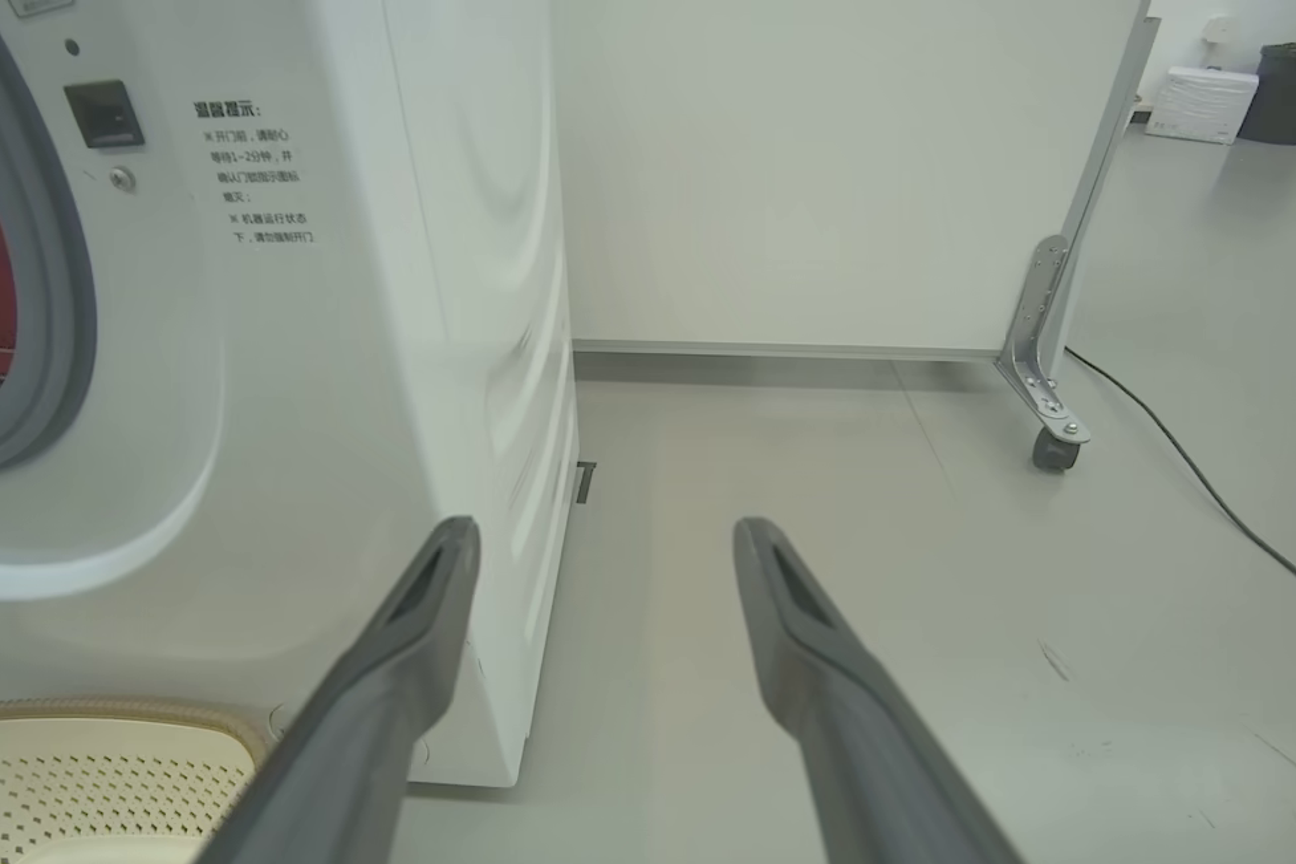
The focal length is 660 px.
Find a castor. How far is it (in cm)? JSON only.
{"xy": [1049, 447], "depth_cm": 73.6}
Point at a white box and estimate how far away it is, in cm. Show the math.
Pixel: (1193, 105)
Endpoints: (1157, 98), (1247, 110)
Size in the image = √((1247 - 1157)² + (110 - 98)²) = 91 px
True size ≈ 26.0 cm
Depth = focal length × true size / size in the image = 660 × 26.0 / 91 = 188.6 cm
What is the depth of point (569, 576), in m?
0.645
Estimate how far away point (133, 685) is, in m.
0.402
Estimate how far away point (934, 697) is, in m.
0.529
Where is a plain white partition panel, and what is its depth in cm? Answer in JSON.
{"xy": [821, 173], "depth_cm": 71.7}
